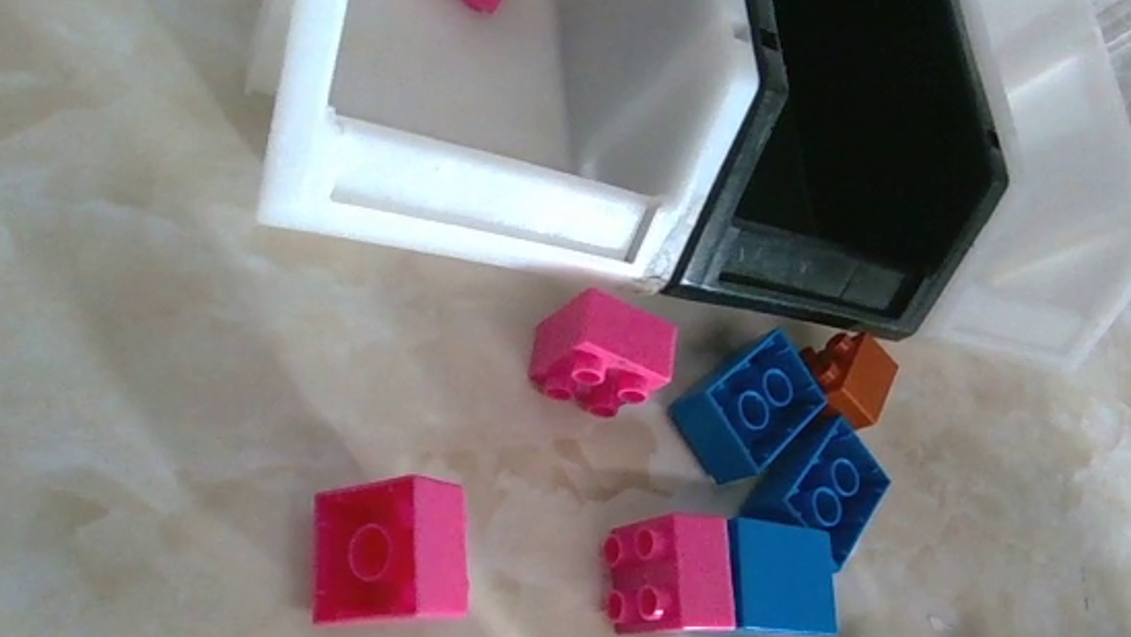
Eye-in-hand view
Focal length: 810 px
To end up at the pink brick at pixel (606, 353), should the pink lego at pixel (390, 539) be nudged left or right? Answer: Right
Does the pink brick at pixel (606, 353) have a width above 7 cm? Answer: No
Is the width of the pink lego at pixel (390, 539) too great for fingers that open to 2.4 cm? Answer: Yes
In the photo, compared with the pink lego at pixel (390, 539), is the pink brick at pixel (606, 353) down or up? Answer: Up
